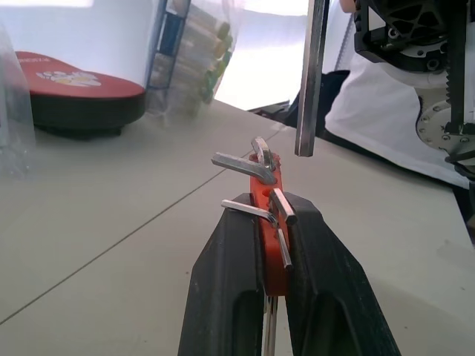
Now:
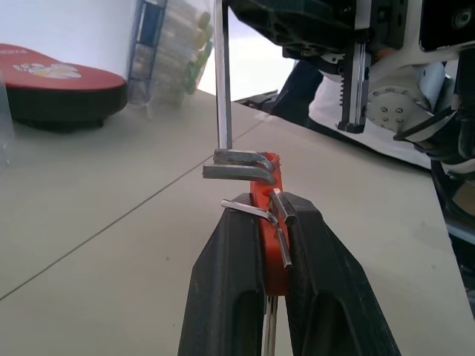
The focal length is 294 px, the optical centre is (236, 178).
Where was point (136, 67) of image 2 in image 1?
[154, 76]
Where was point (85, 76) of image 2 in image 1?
[105, 84]
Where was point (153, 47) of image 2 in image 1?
[172, 57]
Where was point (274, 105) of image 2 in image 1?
[286, 116]
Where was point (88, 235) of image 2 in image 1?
[104, 246]
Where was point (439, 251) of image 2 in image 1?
[466, 273]
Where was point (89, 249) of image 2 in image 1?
[104, 261]
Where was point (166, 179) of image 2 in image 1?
[183, 189]
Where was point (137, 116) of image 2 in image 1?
[154, 124]
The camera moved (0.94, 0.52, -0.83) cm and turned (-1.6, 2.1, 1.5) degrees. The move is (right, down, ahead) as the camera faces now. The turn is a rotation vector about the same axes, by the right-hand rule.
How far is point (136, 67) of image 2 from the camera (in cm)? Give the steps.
In image 1: (154, 76)
Lens distortion: small
Without the rotation = (154, 76) rotated by (1.6, -2.1, -1.5) degrees = (139, 68)
Disparity in x = 139 - 136 = 3 px, too small to triangulate
Estimated depth ~ 56.1 cm
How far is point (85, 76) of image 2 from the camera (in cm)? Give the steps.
In image 1: (105, 84)
Lens distortion: small
Without the rotation = (105, 84) rotated by (1.6, -2.1, -1.5) degrees = (88, 77)
Disparity in x = 88 - 85 = 3 px, too small to triangulate
Estimated depth ~ 46.5 cm
